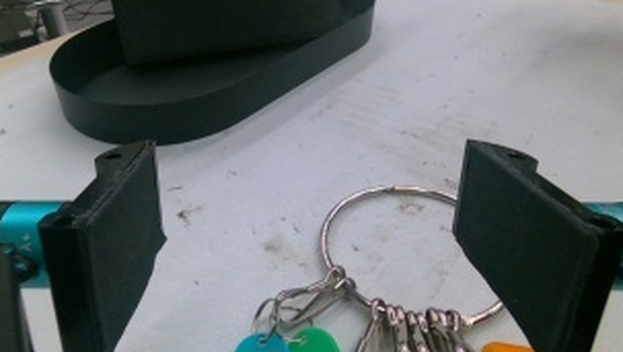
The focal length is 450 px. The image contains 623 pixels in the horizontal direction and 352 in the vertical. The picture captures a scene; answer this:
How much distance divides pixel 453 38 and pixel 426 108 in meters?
0.13

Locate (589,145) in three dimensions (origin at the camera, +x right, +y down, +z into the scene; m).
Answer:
(0.168, -0.019, 0.286)

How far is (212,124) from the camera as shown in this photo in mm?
277

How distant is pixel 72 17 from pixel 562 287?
8.107 ft

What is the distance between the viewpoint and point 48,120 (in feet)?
0.95

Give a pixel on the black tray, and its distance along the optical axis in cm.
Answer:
[225, 89], 27.1 cm

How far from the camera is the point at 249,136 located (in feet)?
0.92

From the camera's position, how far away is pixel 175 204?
0.762ft

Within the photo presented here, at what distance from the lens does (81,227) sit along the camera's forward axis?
0.220ft

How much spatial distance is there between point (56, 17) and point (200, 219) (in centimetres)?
109.8

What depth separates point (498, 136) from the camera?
29.0cm

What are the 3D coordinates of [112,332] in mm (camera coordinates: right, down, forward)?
(-35, 27, 75)

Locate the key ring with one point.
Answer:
(393, 227)

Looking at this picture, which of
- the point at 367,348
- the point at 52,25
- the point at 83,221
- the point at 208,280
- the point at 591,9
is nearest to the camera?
the point at 83,221

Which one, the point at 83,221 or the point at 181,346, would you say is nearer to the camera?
the point at 83,221

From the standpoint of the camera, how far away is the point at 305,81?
1.106ft

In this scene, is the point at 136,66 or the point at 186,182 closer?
the point at 186,182

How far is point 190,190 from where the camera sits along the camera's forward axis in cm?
24.1

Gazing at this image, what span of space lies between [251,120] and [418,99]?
119 mm
